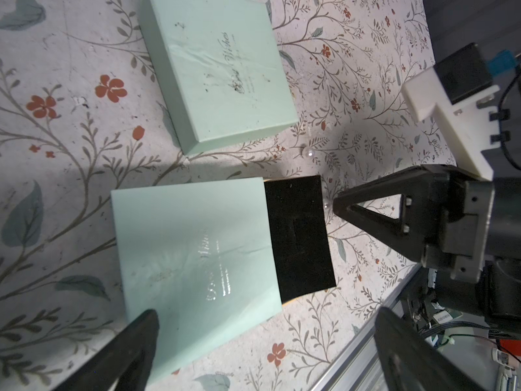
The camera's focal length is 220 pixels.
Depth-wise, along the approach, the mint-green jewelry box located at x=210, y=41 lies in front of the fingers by 11 cm.
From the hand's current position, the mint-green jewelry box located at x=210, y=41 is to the left.
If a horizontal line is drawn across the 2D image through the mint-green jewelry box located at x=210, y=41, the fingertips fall below it.
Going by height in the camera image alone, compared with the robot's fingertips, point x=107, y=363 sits lower.
